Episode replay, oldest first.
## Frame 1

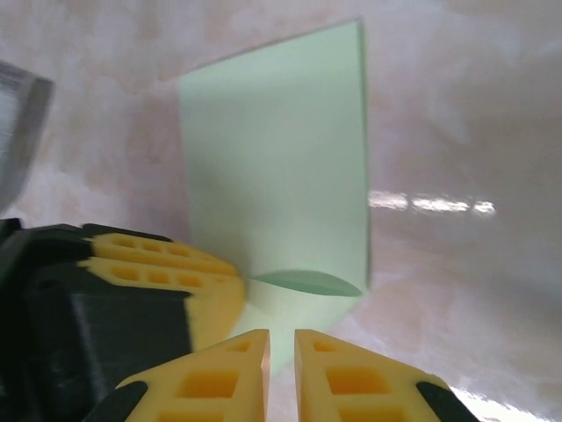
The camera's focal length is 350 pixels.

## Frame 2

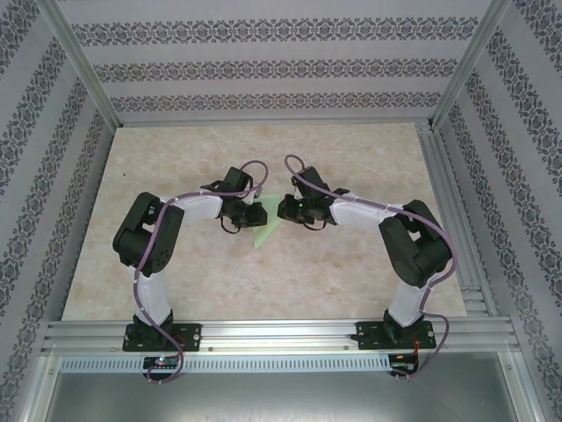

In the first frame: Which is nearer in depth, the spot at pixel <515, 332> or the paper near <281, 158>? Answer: spot at pixel <515, 332>
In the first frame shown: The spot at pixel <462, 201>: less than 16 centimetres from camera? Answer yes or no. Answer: Yes
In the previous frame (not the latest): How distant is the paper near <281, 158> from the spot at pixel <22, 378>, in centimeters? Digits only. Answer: 11.2
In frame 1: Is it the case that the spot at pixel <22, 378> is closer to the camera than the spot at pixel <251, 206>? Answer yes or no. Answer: Yes
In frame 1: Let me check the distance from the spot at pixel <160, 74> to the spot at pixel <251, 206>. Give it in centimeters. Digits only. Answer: 9.1
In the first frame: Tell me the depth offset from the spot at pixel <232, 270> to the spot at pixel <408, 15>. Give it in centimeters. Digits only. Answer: -4.4
